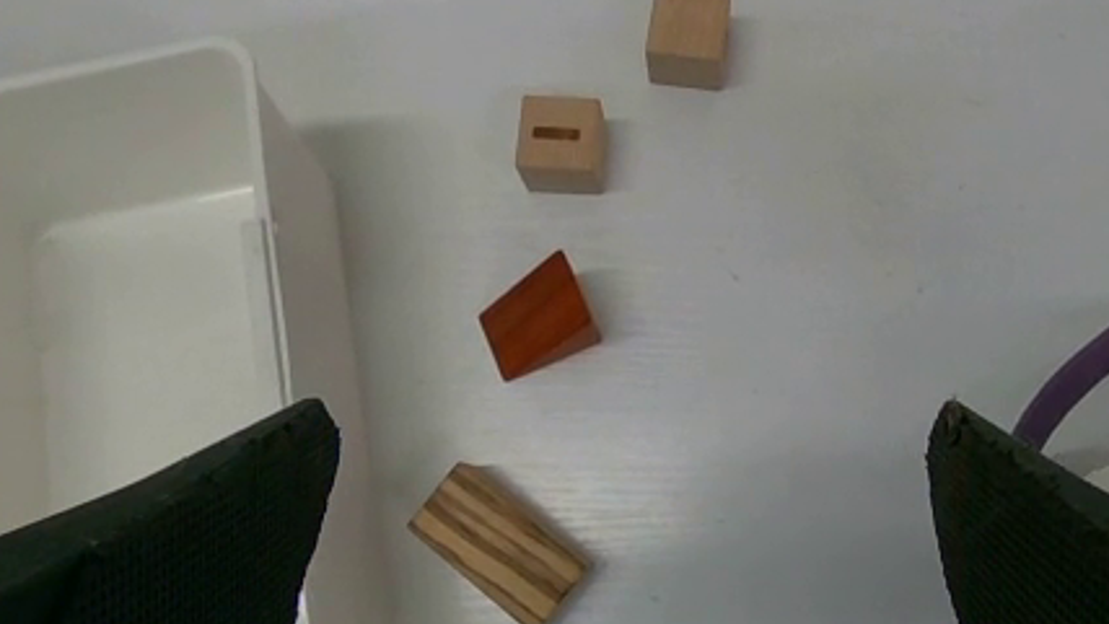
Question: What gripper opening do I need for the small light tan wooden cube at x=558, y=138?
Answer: 33 mm

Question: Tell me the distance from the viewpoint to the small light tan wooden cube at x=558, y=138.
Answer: 388 mm

